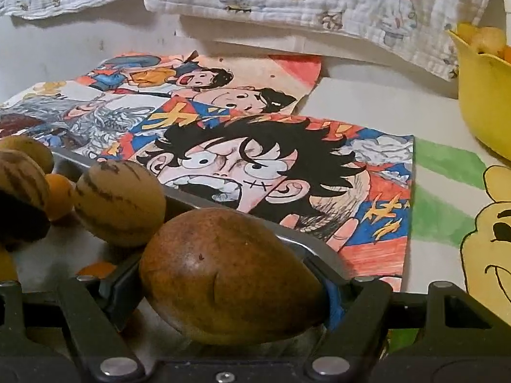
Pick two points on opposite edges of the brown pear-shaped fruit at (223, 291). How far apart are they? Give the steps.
Physical span: about 4.4 cm
Edge pixels: (182, 333), (277, 238)
Apparent span = sqrt((277 - 182)^2 + (333 - 238)^2) = 134 px
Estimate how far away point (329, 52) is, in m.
0.443
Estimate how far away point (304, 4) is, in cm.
40.8
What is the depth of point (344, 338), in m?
0.063
